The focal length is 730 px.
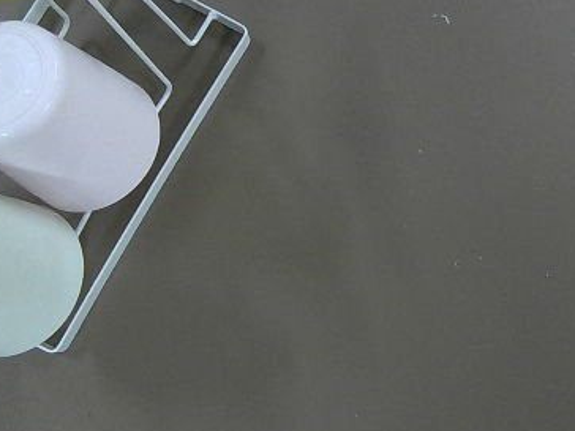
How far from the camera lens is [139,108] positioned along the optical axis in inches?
14.65

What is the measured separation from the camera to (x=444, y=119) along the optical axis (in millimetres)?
457

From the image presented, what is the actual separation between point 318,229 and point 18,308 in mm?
180

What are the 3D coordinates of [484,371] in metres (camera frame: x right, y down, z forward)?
(0.116, 0.092, 0.430)

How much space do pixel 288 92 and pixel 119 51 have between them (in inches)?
4.44

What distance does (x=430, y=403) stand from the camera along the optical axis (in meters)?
0.430

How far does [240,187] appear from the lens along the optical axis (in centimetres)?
46.1

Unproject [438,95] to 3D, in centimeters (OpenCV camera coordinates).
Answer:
(9.6, -7.7, 46.0)

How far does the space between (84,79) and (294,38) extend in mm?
181

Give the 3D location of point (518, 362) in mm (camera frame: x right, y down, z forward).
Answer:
(136, 87, 429)

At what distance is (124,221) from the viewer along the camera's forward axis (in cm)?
46.2

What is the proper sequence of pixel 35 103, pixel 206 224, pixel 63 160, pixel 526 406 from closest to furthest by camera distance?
pixel 35 103 → pixel 63 160 → pixel 526 406 → pixel 206 224

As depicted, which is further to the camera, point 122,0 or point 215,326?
point 122,0

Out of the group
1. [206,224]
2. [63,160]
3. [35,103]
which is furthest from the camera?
[206,224]

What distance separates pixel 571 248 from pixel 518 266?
0.112 ft

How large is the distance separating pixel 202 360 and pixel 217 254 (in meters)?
0.062

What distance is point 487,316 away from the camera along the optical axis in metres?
0.435

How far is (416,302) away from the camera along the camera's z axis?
1.444ft

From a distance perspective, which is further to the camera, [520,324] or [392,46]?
[392,46]

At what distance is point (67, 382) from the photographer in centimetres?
45.0

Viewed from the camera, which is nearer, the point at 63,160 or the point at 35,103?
the point at 35,103

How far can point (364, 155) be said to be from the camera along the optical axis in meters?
0.458

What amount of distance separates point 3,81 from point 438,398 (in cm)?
28.6
